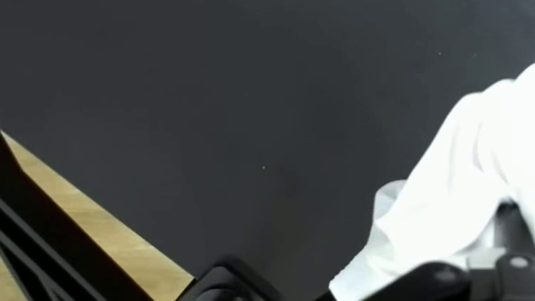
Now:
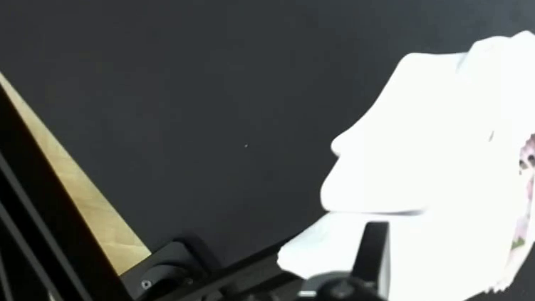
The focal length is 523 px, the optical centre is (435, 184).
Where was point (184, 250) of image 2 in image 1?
[227, 273]
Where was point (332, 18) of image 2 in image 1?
[320, 30]
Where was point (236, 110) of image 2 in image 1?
[246, 136]
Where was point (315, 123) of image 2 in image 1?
[324, 134]
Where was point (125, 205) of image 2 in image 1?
[163, 242]
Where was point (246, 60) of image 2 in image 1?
[245, 87]
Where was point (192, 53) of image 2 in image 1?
[191, 90]
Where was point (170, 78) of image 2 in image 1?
[176, 117]
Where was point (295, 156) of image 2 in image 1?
[311, 169]
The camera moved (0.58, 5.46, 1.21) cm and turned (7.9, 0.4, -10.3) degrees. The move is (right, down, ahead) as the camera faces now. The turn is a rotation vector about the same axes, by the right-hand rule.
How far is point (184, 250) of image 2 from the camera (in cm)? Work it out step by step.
Match in image 1: (227, 273)
Lens distortion: small
Corrected for the turn = (227, 273) rotated by (-7.9, -0.4, 10.3) degrees = (197, 309)
Parallax in y = 309 − 250 = 59 px
Pixels from centre = 309 − 184 = 125 px
Depth = (focal length × move down − pixels from centre × move ahead) ÷ parallax = (523 × 5.46 − 125 × 1.21) ÷ 59 = (2855.58 − 151.25) ÷ 59 = 2704.33 ÷ 59 = 45.8 cm
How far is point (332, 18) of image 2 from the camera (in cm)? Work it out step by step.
Match in image 1: (320, 30)
Lens distortion: small
Corrected for the turn = (320, 30) rotated by (-7.9, -0.4, 10.3) degrees = (342, 88)
Parallax in y = 88 − 18 = 70 px
Pixels from centre = 88 − 184 = -96 px
Depth = (focal length × move down − pixels from centre × move ahead) ÷ parallax = (523 × 5.46 − (-96) × 1.21) ÷ 70 = (2855.58 − (-116.16)) ÷ 70 = 2971.74 ÷ 70 = 42.5 cm
